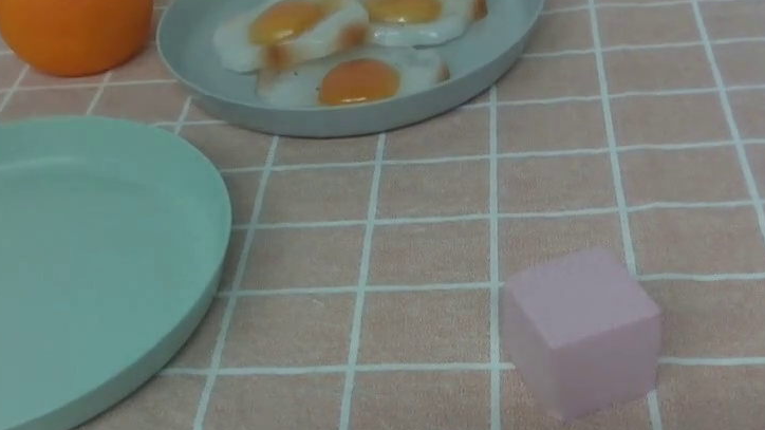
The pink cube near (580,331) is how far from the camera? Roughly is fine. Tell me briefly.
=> The depth of the pink cube near (580,331) is 27 cm.
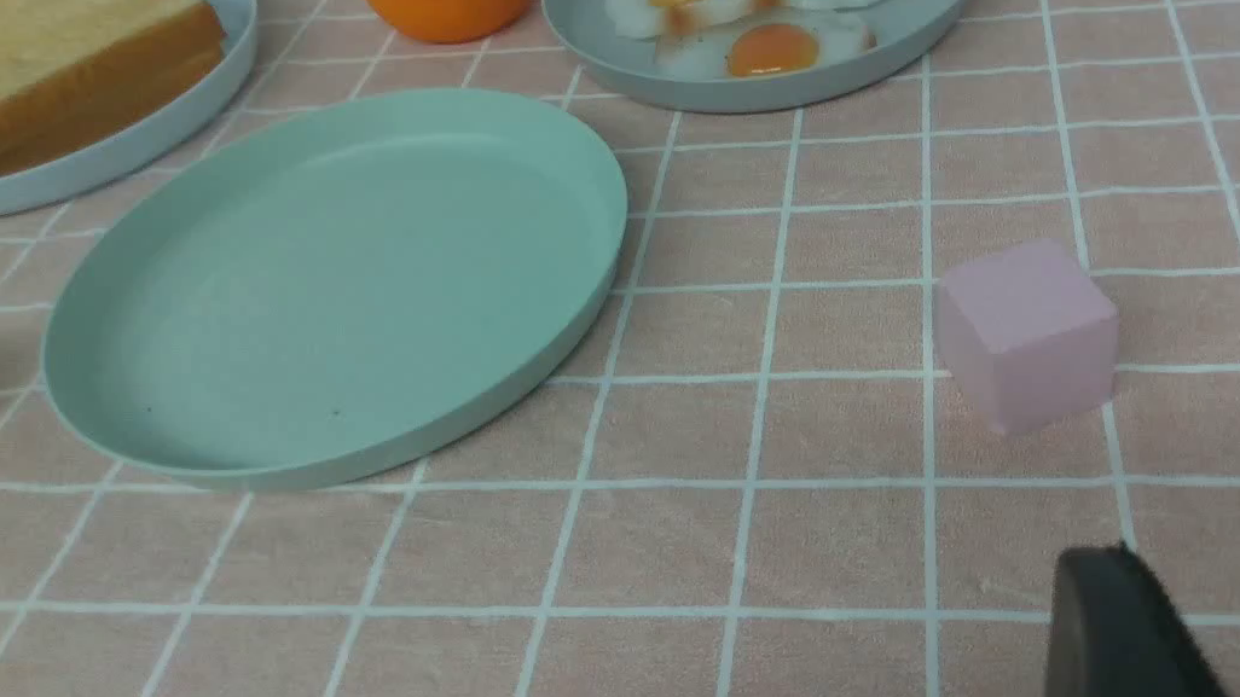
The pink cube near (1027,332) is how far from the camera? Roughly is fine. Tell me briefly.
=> The depth of the pink cube near (1027,332) is 27 cm.
